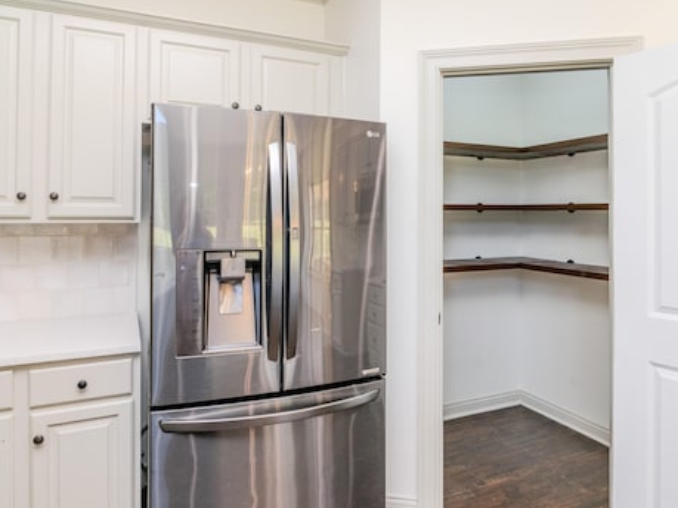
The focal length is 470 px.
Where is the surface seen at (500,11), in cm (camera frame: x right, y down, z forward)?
(75, -113, 216)

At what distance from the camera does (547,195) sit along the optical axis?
133 inches

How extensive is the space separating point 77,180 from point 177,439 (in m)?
1.18

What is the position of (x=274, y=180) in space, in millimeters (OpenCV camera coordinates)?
(-240, -275, 1803)

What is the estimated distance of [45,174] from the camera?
2080 mm

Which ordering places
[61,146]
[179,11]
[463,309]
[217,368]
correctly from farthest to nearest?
[463,309] > [179,11] > [61,146] > [217,368]

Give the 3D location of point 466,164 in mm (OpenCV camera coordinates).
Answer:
(934, -651, 3404)

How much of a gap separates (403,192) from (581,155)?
1650 mm

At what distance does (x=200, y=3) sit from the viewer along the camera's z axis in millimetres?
2641

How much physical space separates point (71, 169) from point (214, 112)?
31.3 inches

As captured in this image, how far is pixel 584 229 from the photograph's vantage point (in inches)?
123

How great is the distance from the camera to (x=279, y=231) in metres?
1.82

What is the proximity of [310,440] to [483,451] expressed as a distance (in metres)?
1.52

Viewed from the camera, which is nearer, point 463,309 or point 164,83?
point 164,83

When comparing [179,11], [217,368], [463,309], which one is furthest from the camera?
[463,309]

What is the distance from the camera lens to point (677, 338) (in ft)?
5.64

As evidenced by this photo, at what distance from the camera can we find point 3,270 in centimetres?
232

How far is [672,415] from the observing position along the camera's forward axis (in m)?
1.73

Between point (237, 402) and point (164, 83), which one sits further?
point (164, 83)

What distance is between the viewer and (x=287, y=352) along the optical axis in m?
1.84

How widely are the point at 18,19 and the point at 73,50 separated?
21 cm

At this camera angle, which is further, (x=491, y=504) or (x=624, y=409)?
(x=491, y=504)

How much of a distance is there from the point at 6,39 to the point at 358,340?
6.16ft
